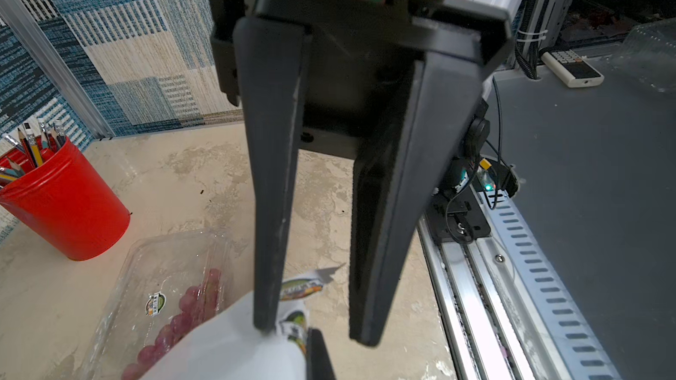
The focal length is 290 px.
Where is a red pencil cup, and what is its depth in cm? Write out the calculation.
Location: (61, 199)
Edges: (30, 171), (99, 253)
Size in pixels = sqrt((99 - 30)^2 + (253 - 171)^2) = 107 px
Real size ≈ 14.9 cm
Distance = focal length * real size / size in pixels = 290 * 14.9 / 107 = 40.4 cm
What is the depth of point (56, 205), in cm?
38.7
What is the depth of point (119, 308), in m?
0.382
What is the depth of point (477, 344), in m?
0.288
